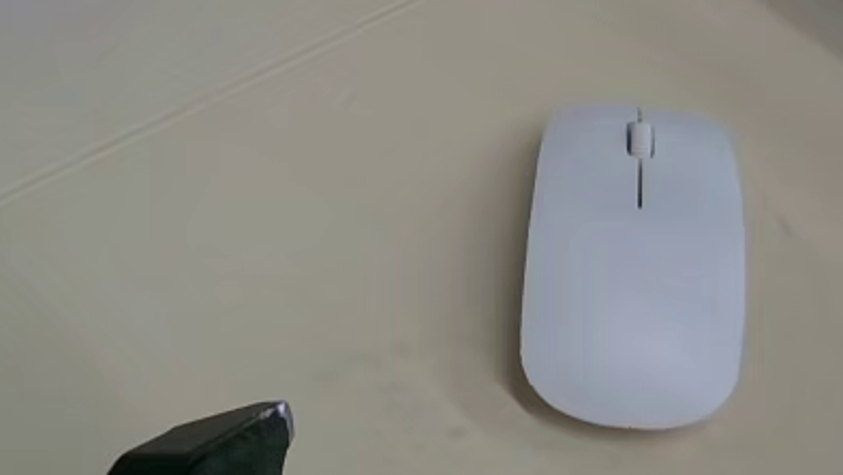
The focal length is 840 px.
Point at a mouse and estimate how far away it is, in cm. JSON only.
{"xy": [636, 264], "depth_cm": 22.3}
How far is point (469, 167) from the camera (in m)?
0.264
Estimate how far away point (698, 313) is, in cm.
21.6
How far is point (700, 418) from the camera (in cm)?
20.3
